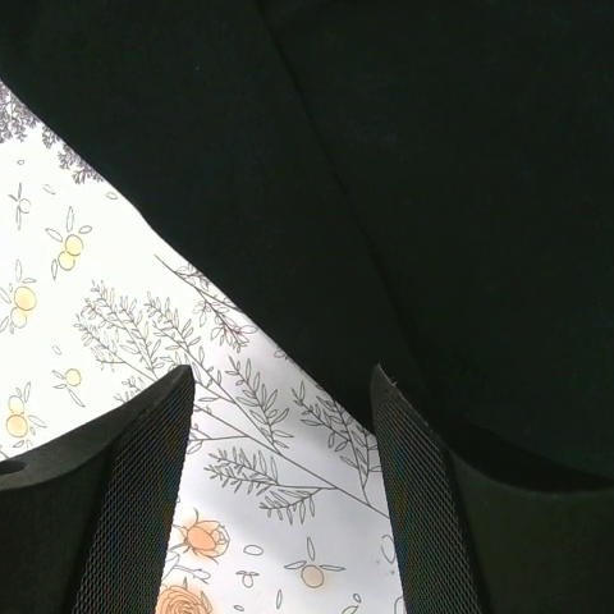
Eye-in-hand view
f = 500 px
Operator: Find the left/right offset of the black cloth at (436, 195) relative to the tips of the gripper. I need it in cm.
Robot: 5.3 cm right
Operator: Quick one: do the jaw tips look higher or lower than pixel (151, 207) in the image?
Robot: lower
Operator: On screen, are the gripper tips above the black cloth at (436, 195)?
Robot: no
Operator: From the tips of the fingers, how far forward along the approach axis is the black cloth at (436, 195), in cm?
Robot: 6.0 cm
